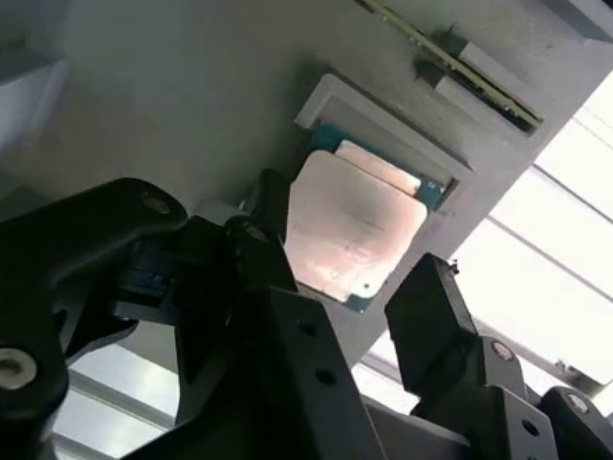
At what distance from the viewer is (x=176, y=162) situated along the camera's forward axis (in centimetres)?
18.6

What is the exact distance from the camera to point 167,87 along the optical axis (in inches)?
6.92

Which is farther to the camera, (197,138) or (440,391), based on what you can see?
(197,138)

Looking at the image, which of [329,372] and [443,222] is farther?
[443,222]

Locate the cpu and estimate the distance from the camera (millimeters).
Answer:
[357,227], 178 millimeters

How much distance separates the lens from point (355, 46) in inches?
6.68

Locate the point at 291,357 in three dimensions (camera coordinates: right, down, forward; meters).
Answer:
(-0.002, 0.018, 0.078)

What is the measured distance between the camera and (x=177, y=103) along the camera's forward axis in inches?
7.01

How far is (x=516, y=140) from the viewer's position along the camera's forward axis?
0.16 metres

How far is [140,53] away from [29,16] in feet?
0.11

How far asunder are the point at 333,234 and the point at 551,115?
0.08 metres

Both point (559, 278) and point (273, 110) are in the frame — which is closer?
point (273, 110)

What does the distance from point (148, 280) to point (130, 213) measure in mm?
13

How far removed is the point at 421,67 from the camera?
0.563 ft

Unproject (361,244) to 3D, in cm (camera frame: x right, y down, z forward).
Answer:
(1.8, 0.5, 18.0)

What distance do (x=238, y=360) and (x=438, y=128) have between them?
11.8 centimetres

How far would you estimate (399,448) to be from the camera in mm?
80

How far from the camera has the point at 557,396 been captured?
10.8 cm
